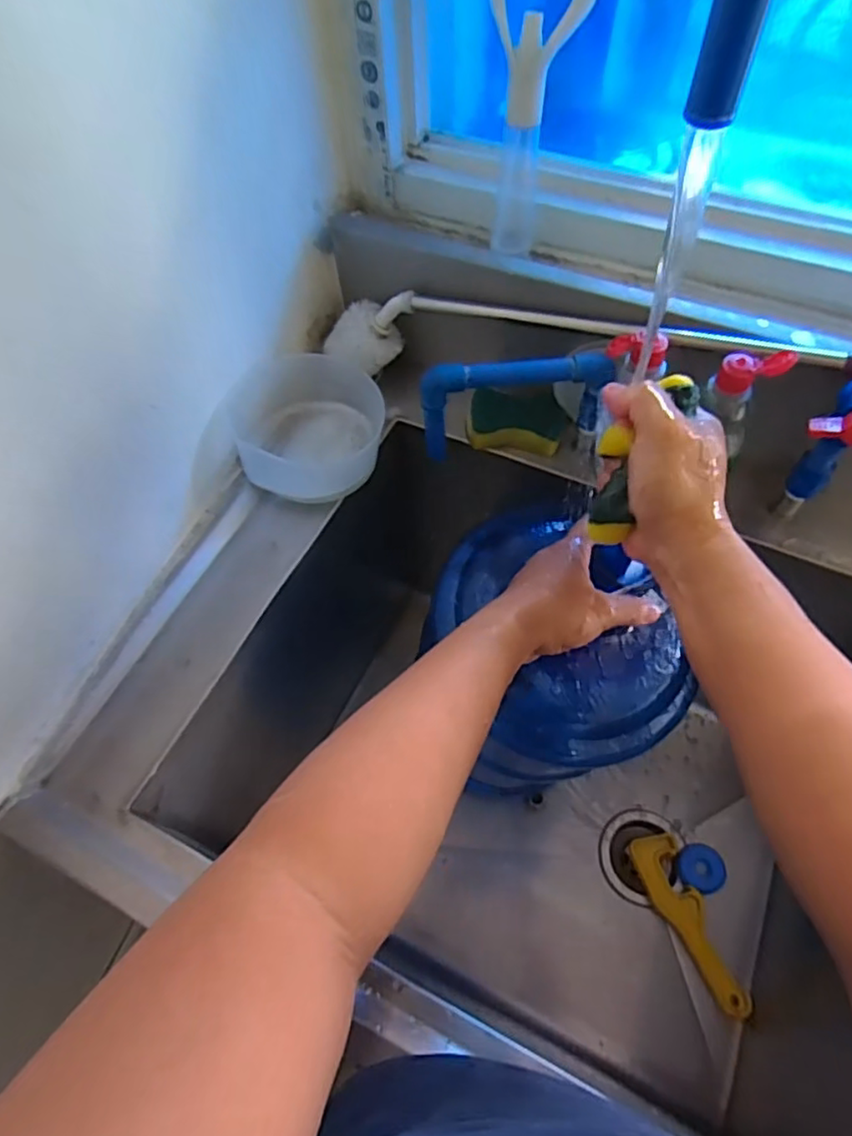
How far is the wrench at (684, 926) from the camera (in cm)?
76.8
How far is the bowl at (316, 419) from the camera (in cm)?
64.7
